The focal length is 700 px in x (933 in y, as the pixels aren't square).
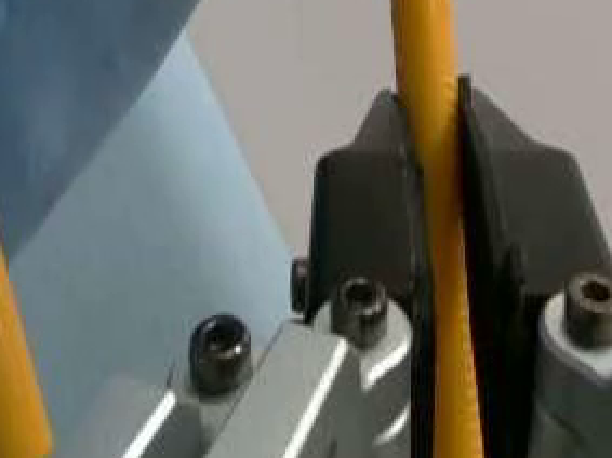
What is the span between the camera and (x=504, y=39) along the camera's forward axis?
529 millimetres

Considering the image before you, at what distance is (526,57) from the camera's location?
1.738 ft

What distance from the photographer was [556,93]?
0.530 meters

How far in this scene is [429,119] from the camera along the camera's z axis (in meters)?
0.125

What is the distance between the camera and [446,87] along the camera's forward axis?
12.5 centimetres

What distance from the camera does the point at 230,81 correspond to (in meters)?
0.517

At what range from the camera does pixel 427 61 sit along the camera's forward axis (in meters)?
0.125

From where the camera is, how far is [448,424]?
0.410ft
